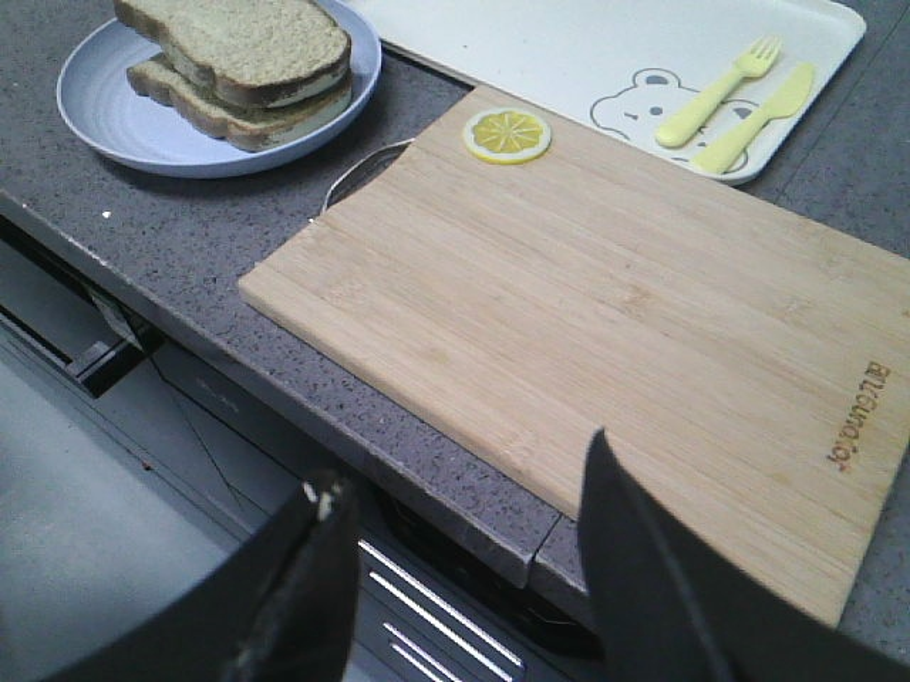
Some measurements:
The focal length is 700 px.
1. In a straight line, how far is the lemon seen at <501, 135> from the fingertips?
380 millimeters.
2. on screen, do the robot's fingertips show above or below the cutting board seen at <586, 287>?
Below.
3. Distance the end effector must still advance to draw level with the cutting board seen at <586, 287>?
271 millimeters.
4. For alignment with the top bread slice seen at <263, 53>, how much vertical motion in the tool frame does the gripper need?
Up: 75 millimeters.
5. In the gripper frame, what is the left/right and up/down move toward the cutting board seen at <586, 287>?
Right: 70 millimeters; down: 45 millimeters.
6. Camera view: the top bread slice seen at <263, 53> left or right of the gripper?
Left.
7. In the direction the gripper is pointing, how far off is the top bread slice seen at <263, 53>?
394 millimeters.
